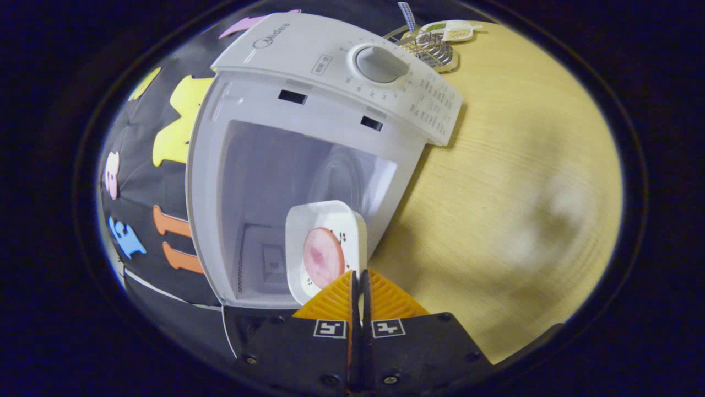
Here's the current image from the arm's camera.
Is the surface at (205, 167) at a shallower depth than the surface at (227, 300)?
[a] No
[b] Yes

b

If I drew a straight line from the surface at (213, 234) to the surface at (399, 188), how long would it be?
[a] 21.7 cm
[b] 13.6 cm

a

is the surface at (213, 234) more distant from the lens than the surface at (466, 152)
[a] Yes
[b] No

b

